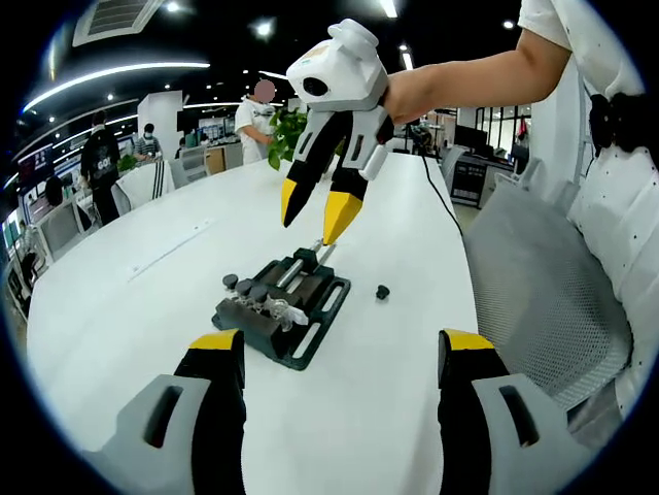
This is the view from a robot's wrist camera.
Which is more close to camera, the loose dark rubber stopper at (382, 293) or pixel (360, 353)?
pixel (360, 353)
Tell me the distance between the camera and pixel (423, 111). Use inches.
approx. 7.4 in
What is the distance between the camera and pixel (431, 221) (inches)?
approx. 20.1 in
which one is more distant pixel (351, 109) or pixel (253, 166)
pixel (253, 166)
What's the distance to pixel (380, 96) from the camera position (inches)?
approx. 6.6 in
camera to pixel (323, 103) distance pls
Use inches.
approx. 6.9 in
Give the 3D distance separating the loose dark rubber stopper at (382, 293) and pixel (360, 353). Use inches.
approx. 3.6 in
What's the 3D distance pixel (351, 109) to pixel (431, 221) (inches)?
approx. 16.1 in
